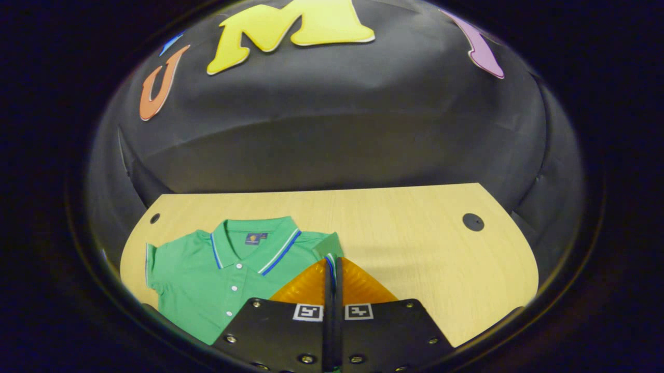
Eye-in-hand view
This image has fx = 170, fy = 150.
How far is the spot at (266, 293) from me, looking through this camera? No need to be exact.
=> 0.16 m
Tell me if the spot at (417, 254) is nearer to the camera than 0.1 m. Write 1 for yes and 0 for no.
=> 0
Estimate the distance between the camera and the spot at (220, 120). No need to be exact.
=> 0.26 m
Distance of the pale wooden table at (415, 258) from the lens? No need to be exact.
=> 0.20 m
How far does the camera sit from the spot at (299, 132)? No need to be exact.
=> 0.28 m
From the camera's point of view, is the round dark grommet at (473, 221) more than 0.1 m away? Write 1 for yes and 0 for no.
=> 1
